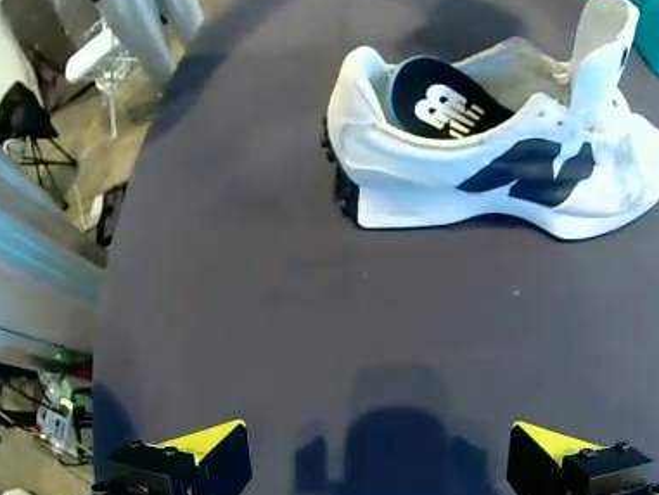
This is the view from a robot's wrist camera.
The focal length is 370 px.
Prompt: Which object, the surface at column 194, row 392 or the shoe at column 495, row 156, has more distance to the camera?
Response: The surface at column 194, row 392

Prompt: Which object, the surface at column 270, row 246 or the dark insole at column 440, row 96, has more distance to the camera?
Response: The surface at column 270, row 246

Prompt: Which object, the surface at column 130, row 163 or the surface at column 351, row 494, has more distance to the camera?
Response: The surface at column 130, row 163

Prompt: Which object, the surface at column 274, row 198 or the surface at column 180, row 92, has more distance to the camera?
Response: The surface at column 180, row 92

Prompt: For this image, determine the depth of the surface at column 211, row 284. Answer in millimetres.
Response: Roughly 282 mm

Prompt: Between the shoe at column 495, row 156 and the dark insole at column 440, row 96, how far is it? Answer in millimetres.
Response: Roughly 54 mm

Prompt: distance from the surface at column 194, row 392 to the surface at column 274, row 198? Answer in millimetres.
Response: Roughly 167 mm

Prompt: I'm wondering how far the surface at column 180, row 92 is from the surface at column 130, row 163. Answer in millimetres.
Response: Roughly 1365 mm

